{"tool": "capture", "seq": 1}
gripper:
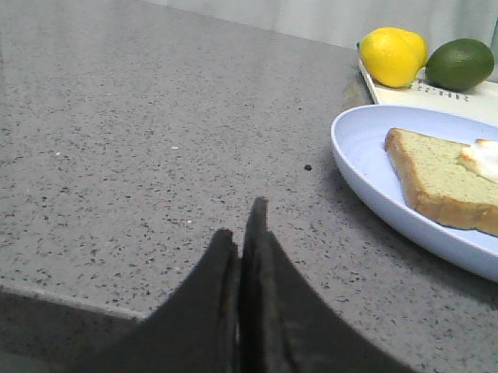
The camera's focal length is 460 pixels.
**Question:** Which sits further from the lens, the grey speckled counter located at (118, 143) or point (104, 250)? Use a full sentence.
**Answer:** In this photo, of point (104, 250) and the grey speckled counter located at (118, 143), the more distant one is the grey speckled counter located at (118, 143).

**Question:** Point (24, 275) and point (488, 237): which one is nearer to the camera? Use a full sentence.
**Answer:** In this photo, of point (24, 275) and point (488, 237), the one closer to the camera is point (24, 275).

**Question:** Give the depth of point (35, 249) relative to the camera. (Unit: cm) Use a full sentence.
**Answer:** The depth of point (35, 249) is 21.2 centimetres.

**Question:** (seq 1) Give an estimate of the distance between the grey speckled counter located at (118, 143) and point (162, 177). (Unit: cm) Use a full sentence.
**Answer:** The segment joining the grey speckled counter located at (118, 143) and point (162, 177) has a length of 5.0 centimetres.

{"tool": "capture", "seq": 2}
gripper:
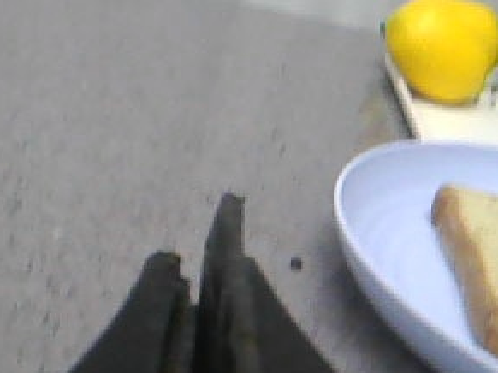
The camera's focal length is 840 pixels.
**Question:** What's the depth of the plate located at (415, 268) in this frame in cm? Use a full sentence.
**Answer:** The plate located at (415, 268) has a depth from the camera of 35.7 centimetres.

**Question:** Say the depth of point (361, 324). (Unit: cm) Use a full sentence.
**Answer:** The distance from the camera to point (361, 324) is 31.7 centimetres.

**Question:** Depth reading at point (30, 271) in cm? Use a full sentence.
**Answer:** Point (30, 271) sits 30.2 centimetres from the camera.

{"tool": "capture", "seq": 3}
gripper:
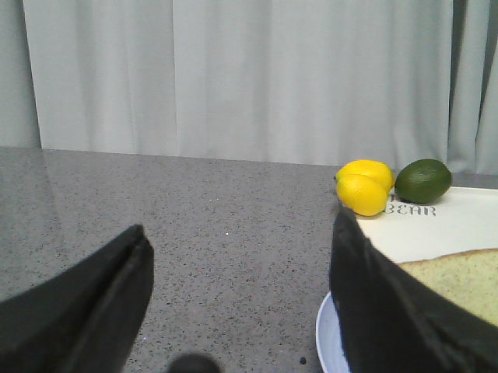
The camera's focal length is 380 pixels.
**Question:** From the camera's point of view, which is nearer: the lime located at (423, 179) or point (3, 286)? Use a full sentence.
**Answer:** Between the lime located at (423, 179) and point (3, 286), the one more in the foreground is point (3, 286).

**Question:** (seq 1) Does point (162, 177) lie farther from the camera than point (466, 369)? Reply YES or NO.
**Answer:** YES

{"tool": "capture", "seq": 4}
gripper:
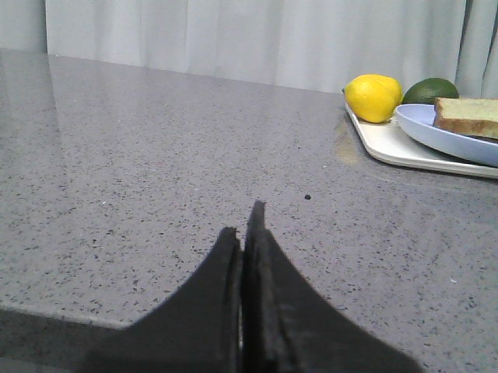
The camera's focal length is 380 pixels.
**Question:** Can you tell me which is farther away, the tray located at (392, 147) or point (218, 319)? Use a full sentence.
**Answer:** Of the tray located at (392, 147) and point (218, 319), the one farther from the camera is the tray located at (392, 147).

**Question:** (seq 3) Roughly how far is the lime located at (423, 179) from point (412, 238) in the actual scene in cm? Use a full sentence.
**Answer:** The actual distance between the lime located at (423, 179) and point (412, 238) is close to 10.6 centimetres.

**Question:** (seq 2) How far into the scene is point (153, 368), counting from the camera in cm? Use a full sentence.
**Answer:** Point (153, 368) sits 8.3 centimetres from the camera.

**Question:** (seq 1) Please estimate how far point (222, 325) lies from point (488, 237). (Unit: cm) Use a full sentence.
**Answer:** The distance separating point (222, 325) and point (488, 237) is roughly 26.8 centimetres.

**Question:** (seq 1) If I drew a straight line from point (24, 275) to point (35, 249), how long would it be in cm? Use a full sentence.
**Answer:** The Euclidean distance from point (24, 275) to point (35, 249) measures 1.7 centimetres.

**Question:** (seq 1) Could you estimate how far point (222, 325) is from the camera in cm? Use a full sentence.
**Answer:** Relative to the camera, point (222, 325) sits at a depth of 7.7 centimetres.

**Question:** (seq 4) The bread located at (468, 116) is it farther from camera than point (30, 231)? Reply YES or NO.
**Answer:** YES

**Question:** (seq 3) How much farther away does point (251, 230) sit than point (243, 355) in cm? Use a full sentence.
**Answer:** Relative to the camera, point (251, 230) is deeper than point (243, 355) by 18.7 centimetres.

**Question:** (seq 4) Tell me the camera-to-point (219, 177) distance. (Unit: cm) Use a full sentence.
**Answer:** In camera coordinates, point (219, 177) has a depth of 35.8 centimetres.

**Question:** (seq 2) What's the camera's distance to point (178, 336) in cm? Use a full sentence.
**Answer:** The camera sees point (178, 336) at a depth of 10.4 centimetres.

